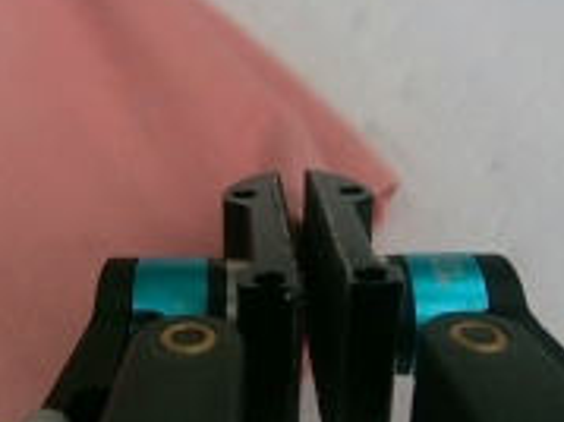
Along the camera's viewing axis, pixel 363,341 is 0.083 m out.
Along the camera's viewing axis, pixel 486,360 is 0.071 m out.
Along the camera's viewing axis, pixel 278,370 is 0.084 m out.
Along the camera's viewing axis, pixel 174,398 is 0.063 m out.
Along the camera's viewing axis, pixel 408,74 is 0.154 m out.
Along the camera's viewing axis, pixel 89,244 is 0.138 m out.
